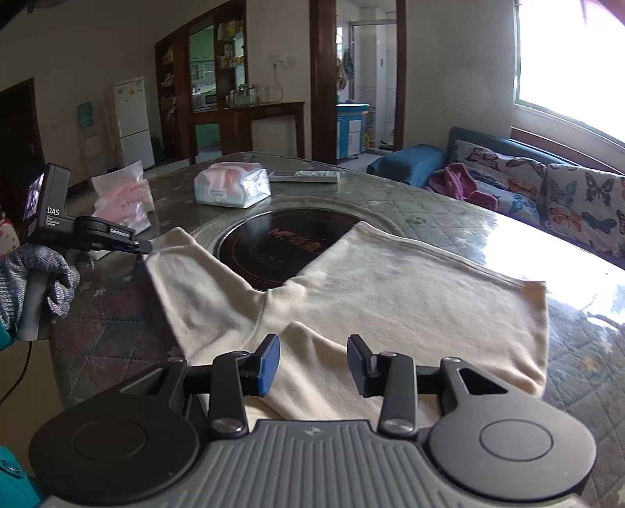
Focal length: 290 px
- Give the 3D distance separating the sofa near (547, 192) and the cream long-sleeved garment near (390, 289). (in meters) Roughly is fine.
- 1.65 m
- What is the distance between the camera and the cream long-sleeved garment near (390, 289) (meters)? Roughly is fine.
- 0.30 m
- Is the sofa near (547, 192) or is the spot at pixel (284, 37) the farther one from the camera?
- the spot at pixel (284, 37)
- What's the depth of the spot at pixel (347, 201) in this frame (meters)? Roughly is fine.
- 0.51 m
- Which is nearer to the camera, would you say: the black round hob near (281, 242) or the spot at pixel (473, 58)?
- the black round hob near (281, 242)
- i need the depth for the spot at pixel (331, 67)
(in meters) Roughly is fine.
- 2.08 m
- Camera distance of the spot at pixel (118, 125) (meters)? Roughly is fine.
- 2.99 m
